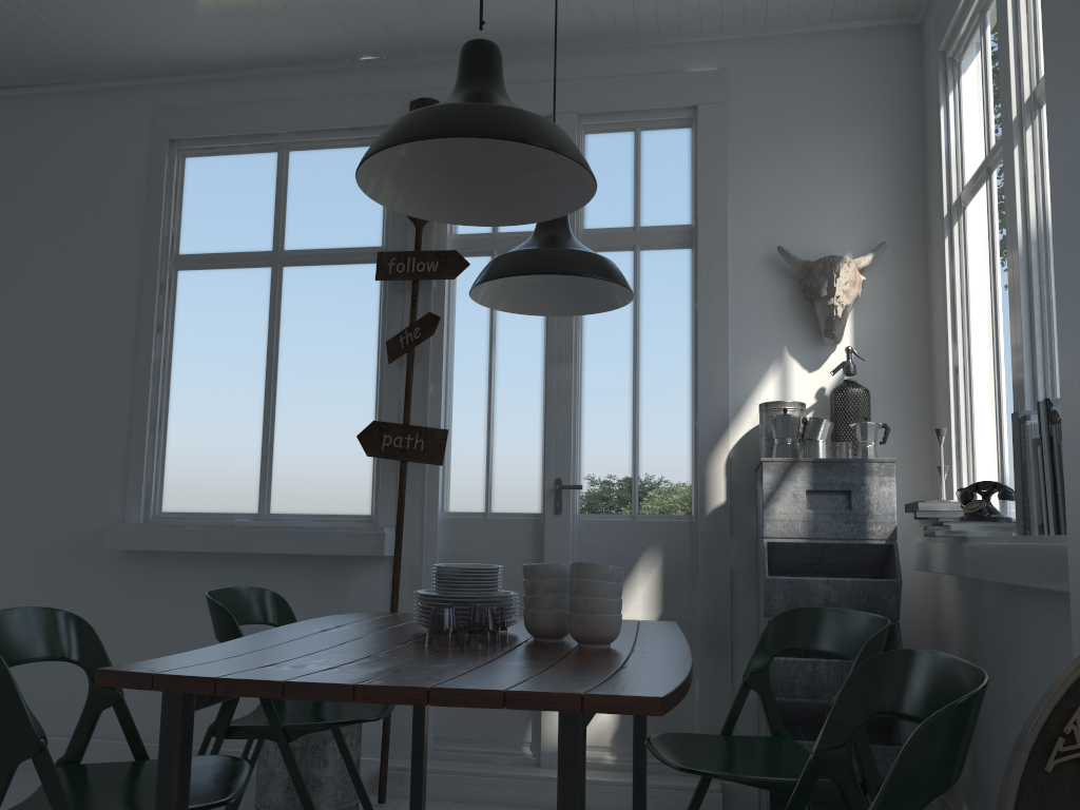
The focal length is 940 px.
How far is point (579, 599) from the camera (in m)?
2.401
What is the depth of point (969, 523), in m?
3.204
